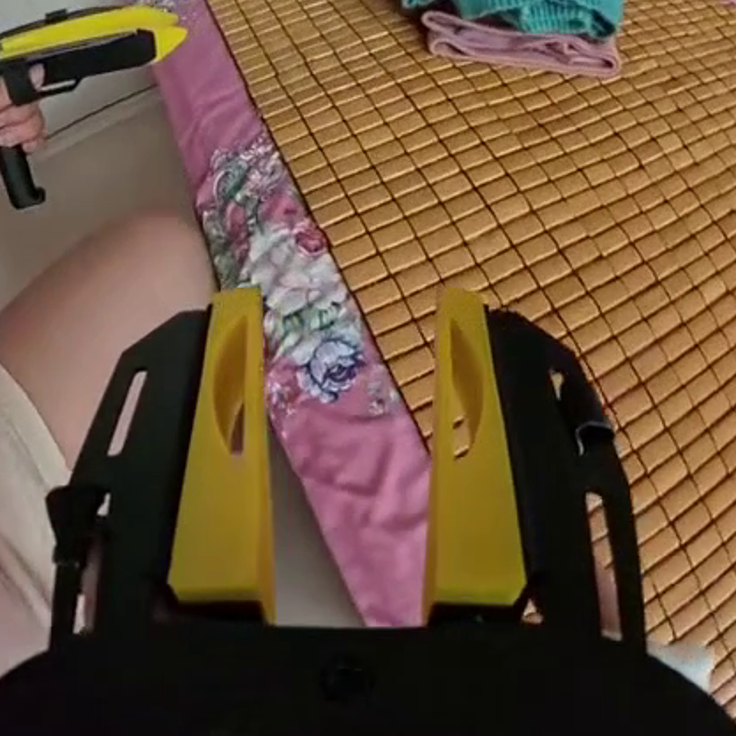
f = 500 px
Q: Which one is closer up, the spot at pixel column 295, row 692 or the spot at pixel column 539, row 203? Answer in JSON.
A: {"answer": "spot at pixel column 295, row 692"}
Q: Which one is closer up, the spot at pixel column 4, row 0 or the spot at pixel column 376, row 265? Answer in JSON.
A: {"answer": "spot at pixel column 376, row 265"}
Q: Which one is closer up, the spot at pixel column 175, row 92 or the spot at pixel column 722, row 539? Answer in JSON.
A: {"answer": "spot at pixel column 722, row 539"}
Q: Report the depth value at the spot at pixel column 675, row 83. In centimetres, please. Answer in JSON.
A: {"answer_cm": 59}
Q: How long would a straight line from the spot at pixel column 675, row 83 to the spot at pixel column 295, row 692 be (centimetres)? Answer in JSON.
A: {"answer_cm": 85}
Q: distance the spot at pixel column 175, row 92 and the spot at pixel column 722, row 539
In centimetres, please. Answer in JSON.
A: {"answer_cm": 92}
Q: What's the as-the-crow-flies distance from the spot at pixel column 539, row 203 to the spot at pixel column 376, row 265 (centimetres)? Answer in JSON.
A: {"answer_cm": 21}
